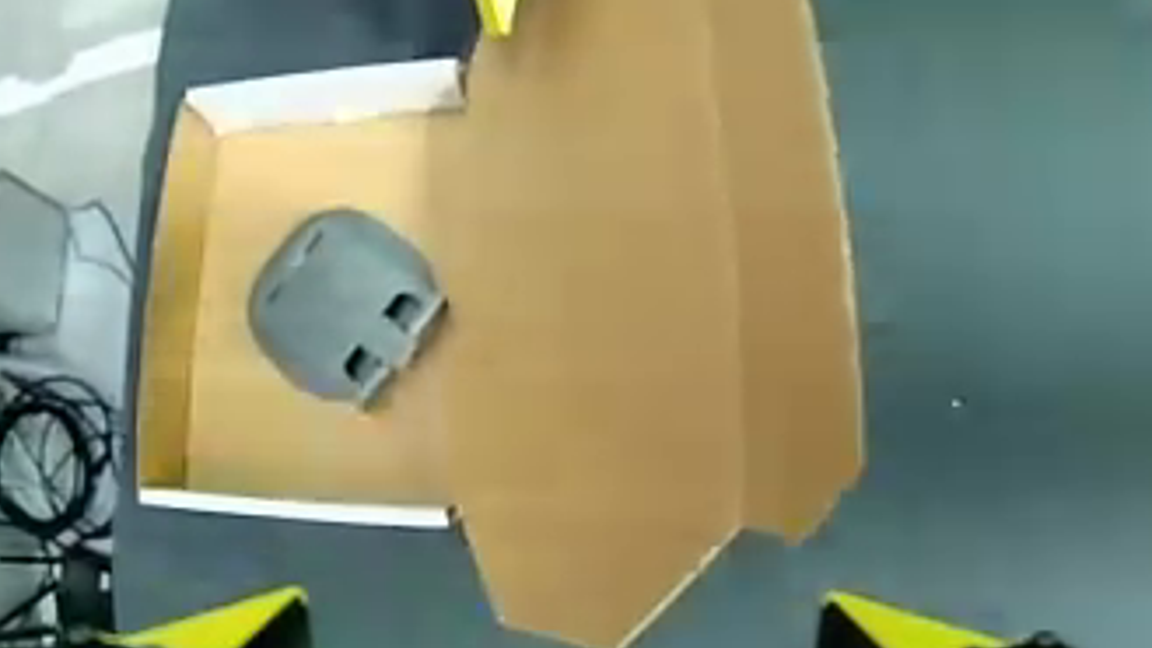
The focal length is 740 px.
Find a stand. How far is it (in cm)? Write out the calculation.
Location: (351, 295)
Opposite edges: (285, 378), (399, 236)
Apparent span = √((399 − 285)² + (378 − 236)²) = 182 px
Real span ≈ 8.4 cm
Distance = focal length × real span / apparent span = 740 × 8.4 / 182 = 34.2 cm
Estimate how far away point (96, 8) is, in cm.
131.3
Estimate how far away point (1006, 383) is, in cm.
31.7
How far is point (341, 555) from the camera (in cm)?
31.1
